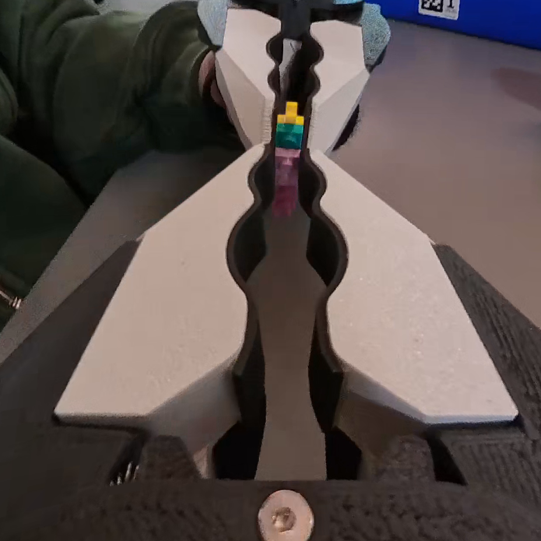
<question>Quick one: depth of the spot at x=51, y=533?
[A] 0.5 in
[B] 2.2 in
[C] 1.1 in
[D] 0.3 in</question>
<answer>B</answer>
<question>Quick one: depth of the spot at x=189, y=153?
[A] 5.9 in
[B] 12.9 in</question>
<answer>B</answer>
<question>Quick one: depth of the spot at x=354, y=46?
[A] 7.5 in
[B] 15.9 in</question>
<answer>A</answer>
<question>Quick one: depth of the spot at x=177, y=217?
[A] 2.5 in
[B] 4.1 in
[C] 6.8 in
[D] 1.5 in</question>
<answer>B</answer>
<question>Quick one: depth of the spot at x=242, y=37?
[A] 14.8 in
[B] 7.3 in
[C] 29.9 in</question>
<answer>B</answer>
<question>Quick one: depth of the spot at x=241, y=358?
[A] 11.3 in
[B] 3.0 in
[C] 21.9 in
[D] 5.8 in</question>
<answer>B</answer>
